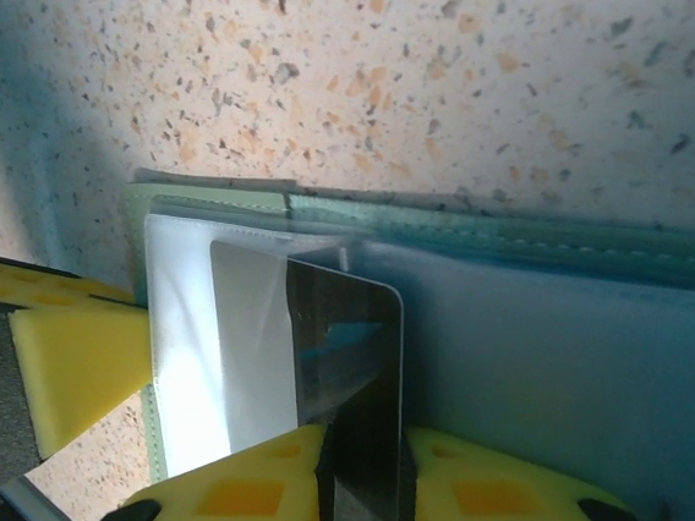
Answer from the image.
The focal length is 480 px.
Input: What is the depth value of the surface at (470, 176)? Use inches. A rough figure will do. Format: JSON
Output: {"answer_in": 3}
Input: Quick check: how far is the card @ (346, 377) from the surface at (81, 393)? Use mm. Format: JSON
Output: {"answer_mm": 69}
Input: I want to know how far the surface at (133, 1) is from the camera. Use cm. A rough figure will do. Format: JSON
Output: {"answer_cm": 11}
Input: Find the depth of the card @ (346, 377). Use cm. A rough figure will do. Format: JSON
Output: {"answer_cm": 9}
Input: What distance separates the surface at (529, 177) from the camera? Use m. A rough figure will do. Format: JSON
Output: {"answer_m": 0.07}
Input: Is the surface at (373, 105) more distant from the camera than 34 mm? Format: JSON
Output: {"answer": true}
